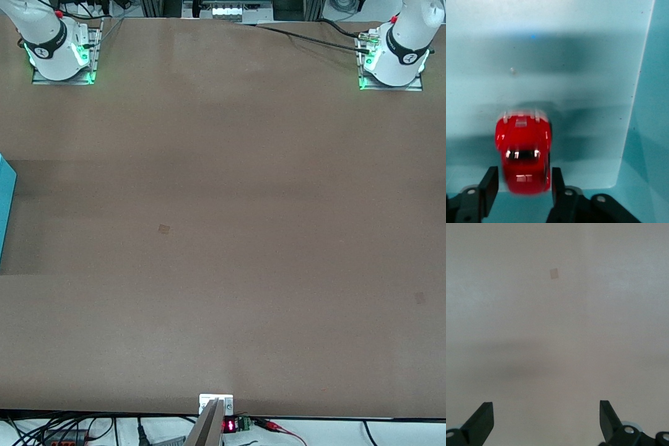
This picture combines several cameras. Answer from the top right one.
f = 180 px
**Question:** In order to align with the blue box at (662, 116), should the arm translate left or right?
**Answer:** Right

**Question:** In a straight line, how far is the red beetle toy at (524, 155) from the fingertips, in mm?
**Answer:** About 36 mm

